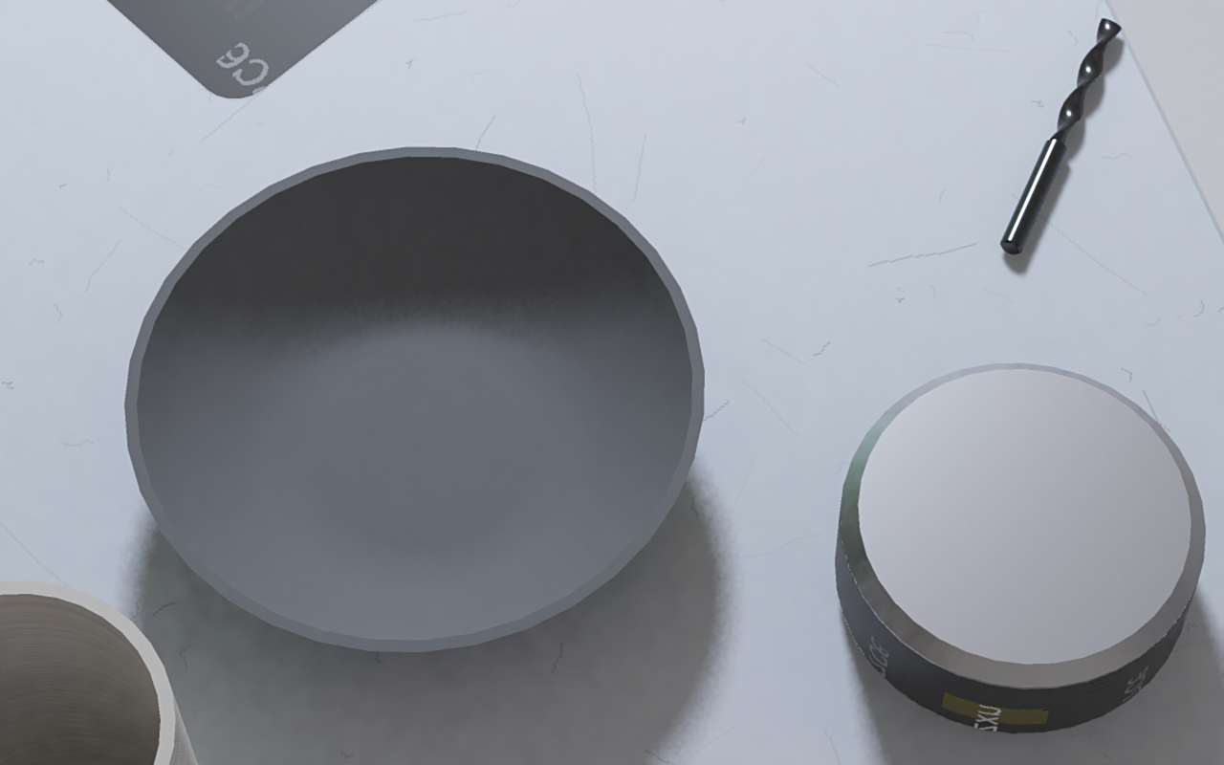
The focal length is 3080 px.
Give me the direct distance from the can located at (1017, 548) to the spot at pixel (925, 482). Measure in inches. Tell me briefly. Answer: Roughly 1 in in a straight line.
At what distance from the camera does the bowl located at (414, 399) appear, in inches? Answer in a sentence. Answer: It's 30 in away.
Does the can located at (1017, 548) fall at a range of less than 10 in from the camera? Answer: no
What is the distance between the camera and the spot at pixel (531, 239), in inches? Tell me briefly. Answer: 30 in, roughly.
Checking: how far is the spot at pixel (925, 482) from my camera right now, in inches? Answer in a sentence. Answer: It's 28 in away.
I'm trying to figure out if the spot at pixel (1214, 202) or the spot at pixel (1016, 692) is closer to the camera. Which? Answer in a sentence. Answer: The spot at pixel (1016, 692) is the nearer one.
